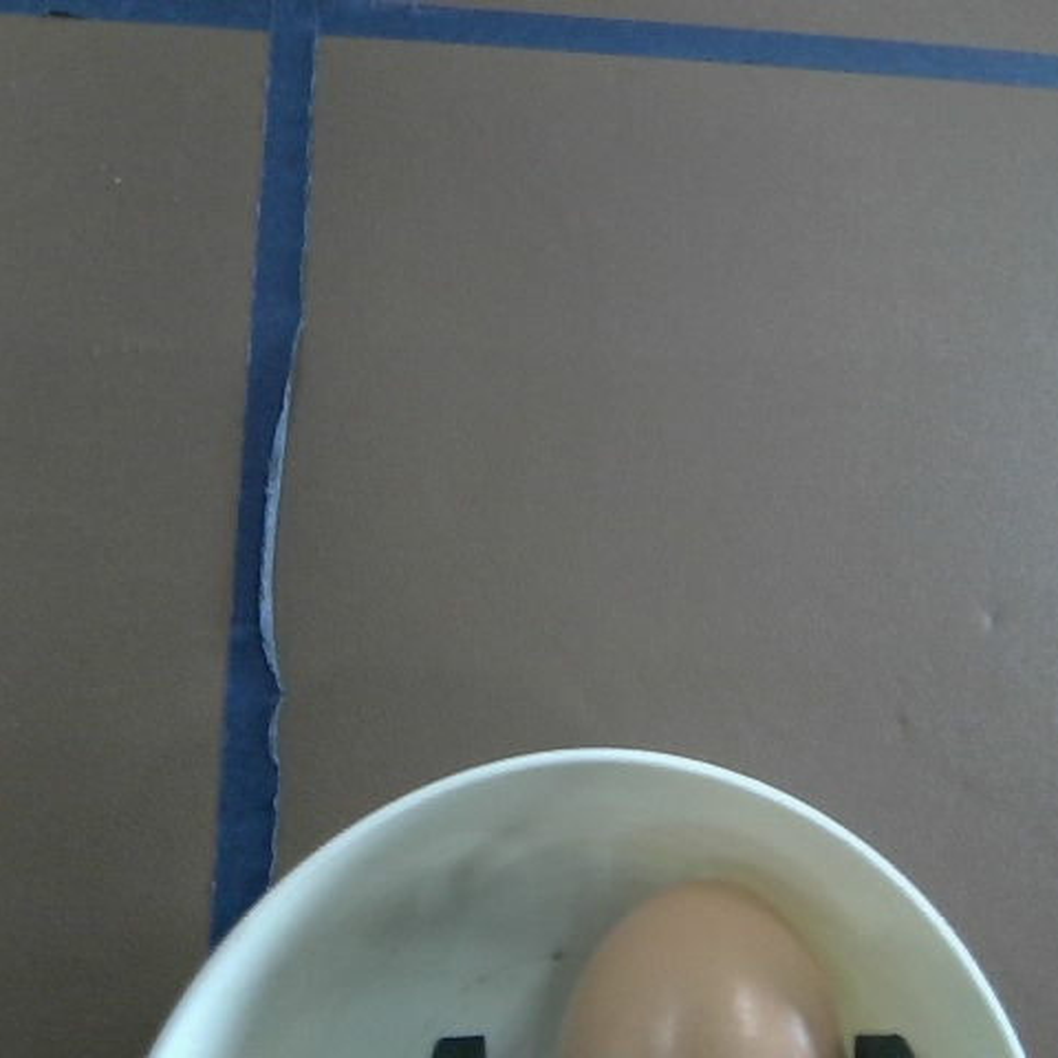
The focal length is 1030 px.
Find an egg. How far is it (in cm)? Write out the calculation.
Pixel: (691, 984)
Edges: (585, 970), (821, 970)
Apparent span = 821 - 585 = 236 px
Real span ≈ 3.7 cm
Distance = focal length · real span / apparent span = 1030 · 3.7 / 236 = 16.1 cm
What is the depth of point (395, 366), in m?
0.205
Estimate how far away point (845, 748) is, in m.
0.196
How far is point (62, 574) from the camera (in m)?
0.185
